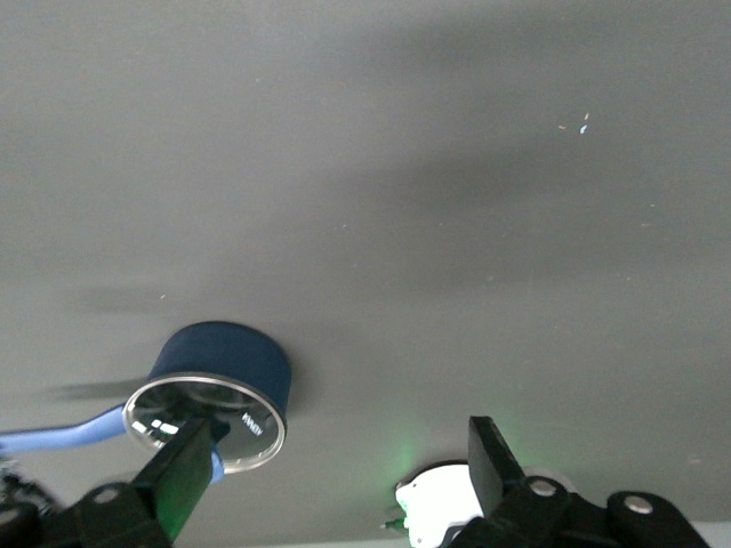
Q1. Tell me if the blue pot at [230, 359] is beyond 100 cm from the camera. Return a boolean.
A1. False

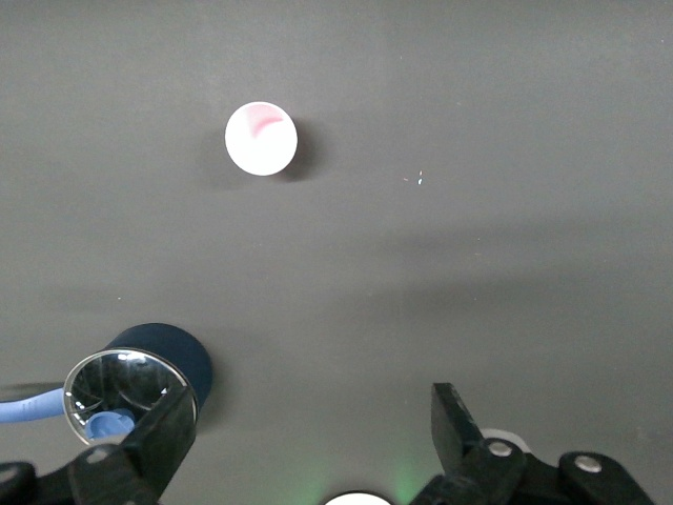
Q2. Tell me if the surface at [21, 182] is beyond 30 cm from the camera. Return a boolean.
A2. True

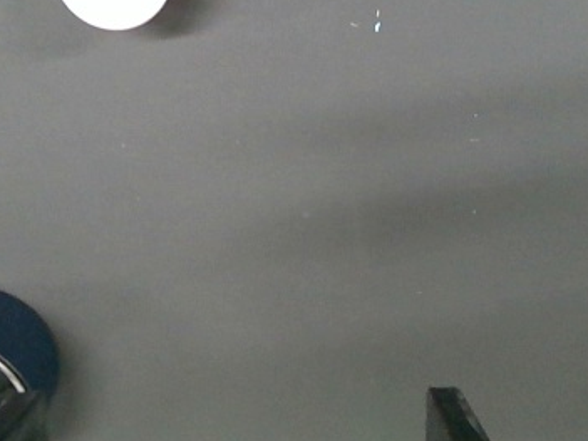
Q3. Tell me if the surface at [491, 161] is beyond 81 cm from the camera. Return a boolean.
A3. False

